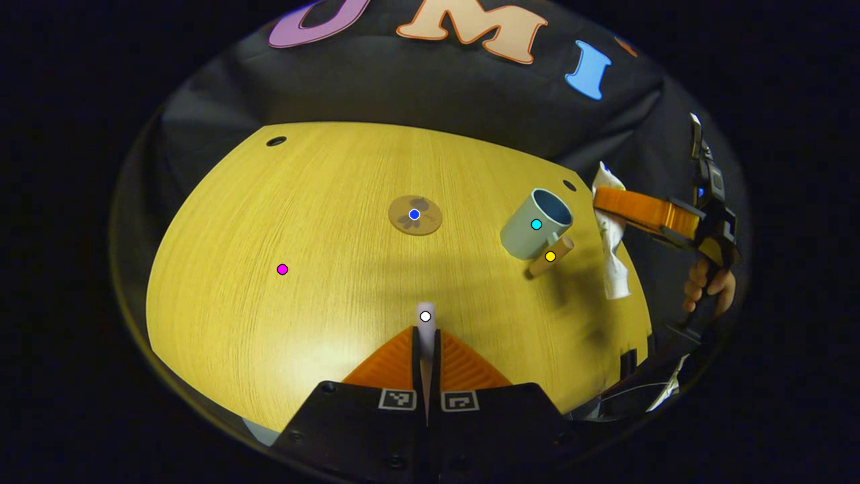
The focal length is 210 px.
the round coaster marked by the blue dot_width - 7.3 cm
